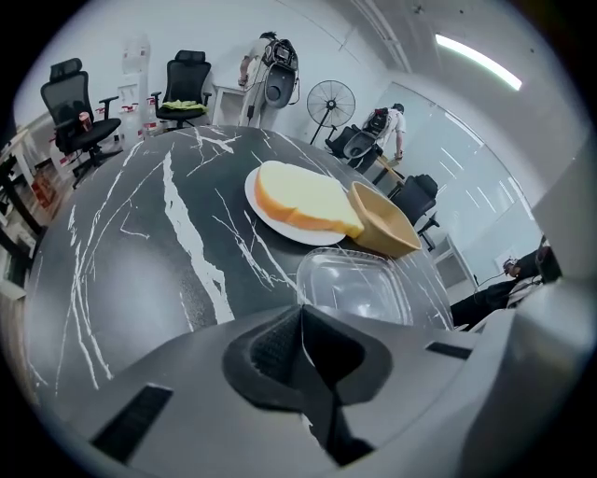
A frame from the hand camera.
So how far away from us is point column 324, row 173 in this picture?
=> 11.9 inches
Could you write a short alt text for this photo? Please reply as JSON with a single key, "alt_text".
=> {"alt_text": "Fisheye view from above a gripper of a dark marbled table holding a slice of bread on a plate, a tan bowl and a clear plastic container, with office chairs and people in the background."}
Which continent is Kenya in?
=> Kenya is in Africa.
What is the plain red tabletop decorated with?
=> It's actually black, with white marble-like veins.
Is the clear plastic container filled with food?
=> No, the clear container looks empty.
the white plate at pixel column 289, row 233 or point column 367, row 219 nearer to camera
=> The white plate at pixel column 289, row 233
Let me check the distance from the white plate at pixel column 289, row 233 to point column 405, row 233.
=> 9.7 inches
